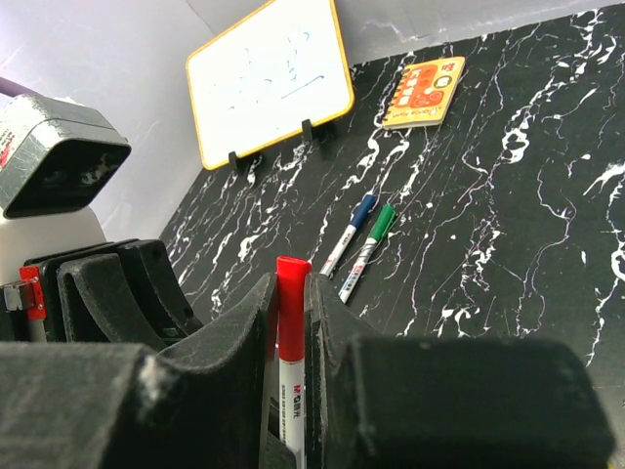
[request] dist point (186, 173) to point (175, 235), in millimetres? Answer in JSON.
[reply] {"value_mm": 149}
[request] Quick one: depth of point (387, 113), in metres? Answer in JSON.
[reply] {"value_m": 0.489}
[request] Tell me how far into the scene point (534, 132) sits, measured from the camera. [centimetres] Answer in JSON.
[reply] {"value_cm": 36.0}
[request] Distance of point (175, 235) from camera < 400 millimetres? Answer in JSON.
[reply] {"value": false}
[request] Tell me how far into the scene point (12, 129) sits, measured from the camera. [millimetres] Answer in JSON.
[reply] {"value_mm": 132}
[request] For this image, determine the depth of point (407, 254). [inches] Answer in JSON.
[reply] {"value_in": 14.6}
